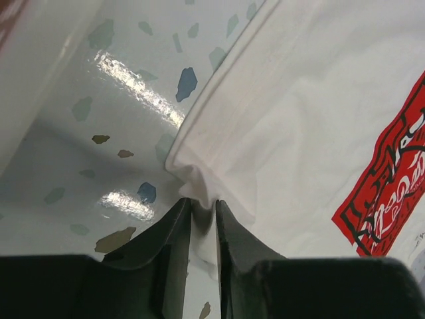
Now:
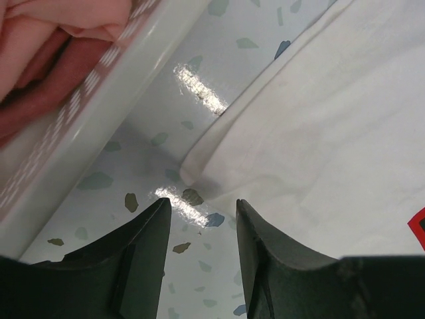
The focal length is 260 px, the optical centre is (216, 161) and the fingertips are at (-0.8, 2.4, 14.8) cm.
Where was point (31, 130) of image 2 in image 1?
out of view
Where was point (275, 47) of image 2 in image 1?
[177, 76]
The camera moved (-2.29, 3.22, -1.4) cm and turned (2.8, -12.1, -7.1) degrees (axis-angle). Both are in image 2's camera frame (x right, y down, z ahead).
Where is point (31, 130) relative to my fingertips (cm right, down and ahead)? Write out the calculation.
In image 1: out of view, so can't triangulate
Depth by eye ≈ 12.9 cm
Right of the camera = (x - centre x) × depth / focal length = (31 - 216) × 12.9 / 260 = -9.2 cm
Down from the camera = (y - centre y) × depth / focal length = (130 - 161) × 12.9 / 260 = -1.5 cm
From the fingertips = (right, down, depth) - fingertips = (-9.2, -1.5, 12.9) - (-0.8, 2.4, 14.8) = (-8.4, -3.9, -1.9) cm
Between the fingers? no
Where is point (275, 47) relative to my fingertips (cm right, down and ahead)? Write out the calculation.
In image 1: (177, 76)
Lens distortion: small
Without the rotation = (177, 76) rotated by (-2.8, 12.1, 7.1) degrees = (242, 90)
Disparity in y = 90 - 47 = 43 px
Pixels from centre = 90 - 161 = -71 px
Depth = (focal length × move down - pixels from centre × move ahead) / disparity = (260 × 3.22 - (-71) × (-1.4)) / 43 = (837.2 - 99.4) / 43 = 737.8 / 43 = 17.2 cm
Right of the camera = (x - centre x) × depth / focal length = (275 - 216) × 17.2 / 260 = 3.9 cm
Down from the camera = (y - centre y) × depth / focal length = (47 - 161) × 17.2 / 260 = -7.5 cm
From the fingertips = (right, down, depth) - fingertips = (3.9, -7.5, 17.2) - (-0.8, 2.4, 14.8) = (4.7, -9.9, 2.4) cm
Between the fingers? no
